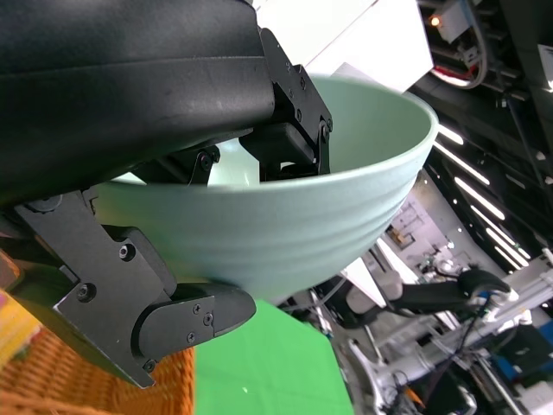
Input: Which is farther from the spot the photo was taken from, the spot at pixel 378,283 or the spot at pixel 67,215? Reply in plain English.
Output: The farther one is the spot at pixel 378,283.
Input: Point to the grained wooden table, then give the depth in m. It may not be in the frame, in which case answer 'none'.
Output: none
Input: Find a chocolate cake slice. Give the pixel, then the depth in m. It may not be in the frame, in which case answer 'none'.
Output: none
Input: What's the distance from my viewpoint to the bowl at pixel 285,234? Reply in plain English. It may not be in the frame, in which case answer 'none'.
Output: 0.1 m from the camera.
